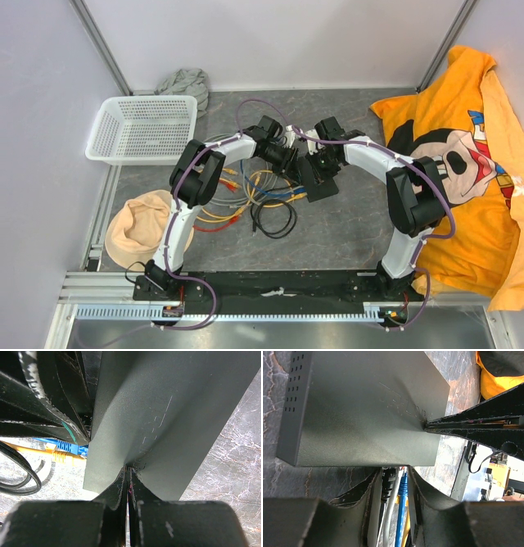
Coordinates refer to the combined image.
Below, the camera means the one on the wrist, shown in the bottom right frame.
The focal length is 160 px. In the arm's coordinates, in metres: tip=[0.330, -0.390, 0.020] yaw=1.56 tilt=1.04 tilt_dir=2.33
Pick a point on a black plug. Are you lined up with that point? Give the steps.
Black plug: at (388, 483)
Going straight down, the gripper lands at: (394, 469)
Gap right in the image ≈ -0.010 m
Gap up in the image ≈ -0.010 m
Image right, in the arm's axes = (cos(yaw), sin(yaw)) = (cos(1.56), sin(1.56)) = (0.011, 1.000)
Image up, in the arm's axes = (-sin(yaw), cos(yaw)) = (-1.000, 0.011)
Move = gap right × image right + gap up × image up = -0.010 × (0.011, 1.000) + (-0.010) × (-1.000, 0.011) = (0.010, -0.010) m
New position = tip + move = (0.330, -0.390) + (0.010, -0.010) = (0.340, -0.400) m
Length of the move = √(0.010² + (-0.010)²) = 0.014 m
Lined up (within 0.02 m)? 0.014 < 0.02, so yes
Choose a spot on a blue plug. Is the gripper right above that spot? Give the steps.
Blue plug: at (402, 488)
Going straight down, the gripper lands at: (394, 469)
Gap right in the image ≈ 0.014 m
Gap up in the image ≈ -0.025 m
Image right, in the arm's axes = (cos(yaw), sin(yaw)) = (cos(1.56), sin(1.56)) = (0.011, 1.000)
Image up, in the arm's axes = (-sin(yaw), cos(yaw)) = (-1.000, 0.011)
Move = gap right × image right + gap up × image up = 0.014 × (0.011, 1.000) + (-0.025) × (-1.000, 0.011) = (0.025, 0.014) m
New position = tip + move = (0.330, -0.390) + (0.025, 0.014) = (0.355, -0.376) m
Length of the move = √(0.025² + 0.014²) = 0.029 m
Lined up (within 0.02 m)? 0.029 ≥ 0.02, so no
